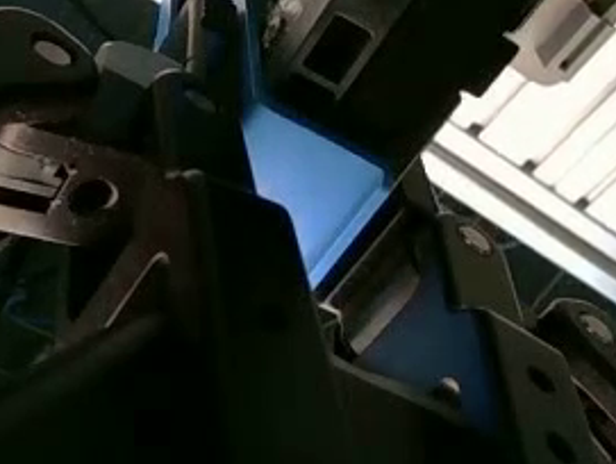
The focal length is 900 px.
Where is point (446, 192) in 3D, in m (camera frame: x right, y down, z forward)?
(0.080, -0.024, 0.537)

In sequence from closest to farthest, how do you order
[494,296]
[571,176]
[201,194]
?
1. [201,194]
2. [494,296]
3. [571,176]

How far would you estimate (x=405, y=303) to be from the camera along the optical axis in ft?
0.42

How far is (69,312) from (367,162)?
52 millimetres

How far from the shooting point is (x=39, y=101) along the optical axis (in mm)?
102

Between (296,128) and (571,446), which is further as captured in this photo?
(296,128)

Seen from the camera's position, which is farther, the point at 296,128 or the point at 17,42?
the point at 296,128

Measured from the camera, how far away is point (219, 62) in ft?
0.46

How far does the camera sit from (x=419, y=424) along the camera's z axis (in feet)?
0.32

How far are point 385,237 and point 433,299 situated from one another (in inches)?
0.82

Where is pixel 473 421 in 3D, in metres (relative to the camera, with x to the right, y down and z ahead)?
(0.017, 0.020, 0.101)

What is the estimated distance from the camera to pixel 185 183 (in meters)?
0.10

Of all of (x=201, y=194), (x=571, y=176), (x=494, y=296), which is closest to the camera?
(x=201, y=194)

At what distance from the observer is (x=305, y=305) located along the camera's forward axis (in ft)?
0.30

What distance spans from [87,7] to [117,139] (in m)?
1.31

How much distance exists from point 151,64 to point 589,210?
0.46 meters

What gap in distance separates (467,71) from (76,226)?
62mm

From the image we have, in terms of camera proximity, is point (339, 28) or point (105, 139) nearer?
point (105, 139)

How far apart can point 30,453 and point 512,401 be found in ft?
0.17

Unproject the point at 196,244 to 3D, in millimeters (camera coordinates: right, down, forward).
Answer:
(-11, 1, 90)

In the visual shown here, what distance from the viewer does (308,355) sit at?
0.09 m

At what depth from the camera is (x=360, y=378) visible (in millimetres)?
98

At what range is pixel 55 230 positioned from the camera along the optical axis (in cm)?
11.0
